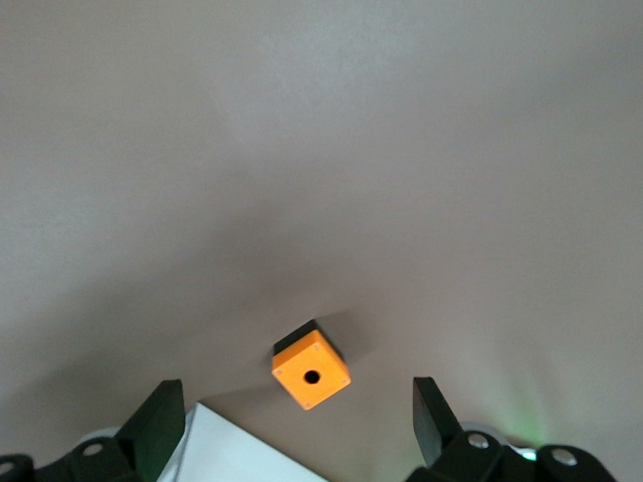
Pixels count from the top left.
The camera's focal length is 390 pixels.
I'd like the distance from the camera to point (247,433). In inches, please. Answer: 22.8 inches
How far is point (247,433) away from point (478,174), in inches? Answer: 19.5 inches
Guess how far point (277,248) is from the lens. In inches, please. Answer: 20.0 inches
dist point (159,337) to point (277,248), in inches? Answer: 8.1 inches
